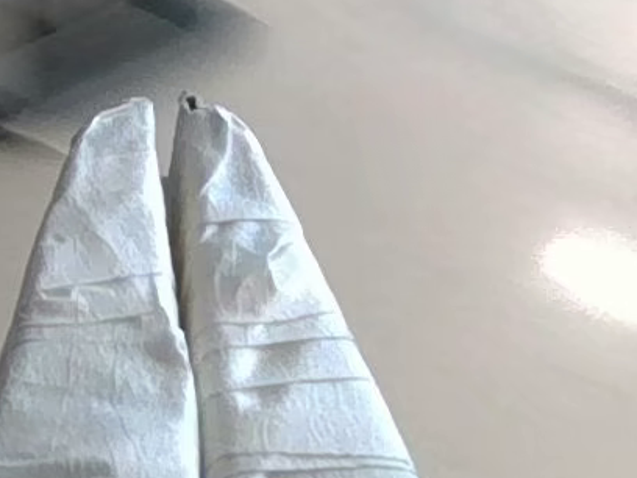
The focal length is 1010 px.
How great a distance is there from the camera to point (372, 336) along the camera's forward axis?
1.727 feet

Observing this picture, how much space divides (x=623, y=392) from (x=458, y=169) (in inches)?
5.50

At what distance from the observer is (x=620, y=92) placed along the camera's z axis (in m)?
0.623

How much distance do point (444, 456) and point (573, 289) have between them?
11.7cm

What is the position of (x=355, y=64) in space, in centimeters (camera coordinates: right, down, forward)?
(1.9, -10.3, 61.1)

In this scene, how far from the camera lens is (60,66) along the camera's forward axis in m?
0.530

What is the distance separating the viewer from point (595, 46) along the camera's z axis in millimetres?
639

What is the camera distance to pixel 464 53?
62.5 cm

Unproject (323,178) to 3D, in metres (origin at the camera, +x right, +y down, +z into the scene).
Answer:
(0.000, -0.033, 0.568)

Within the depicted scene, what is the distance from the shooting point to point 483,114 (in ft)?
1.983

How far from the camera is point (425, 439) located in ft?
1.649

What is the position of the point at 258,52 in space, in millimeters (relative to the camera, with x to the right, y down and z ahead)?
(-37, -111, 606)

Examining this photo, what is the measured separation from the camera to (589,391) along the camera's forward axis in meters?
0.529

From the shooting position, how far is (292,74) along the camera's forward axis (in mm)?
601

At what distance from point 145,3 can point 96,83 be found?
57 millimetres
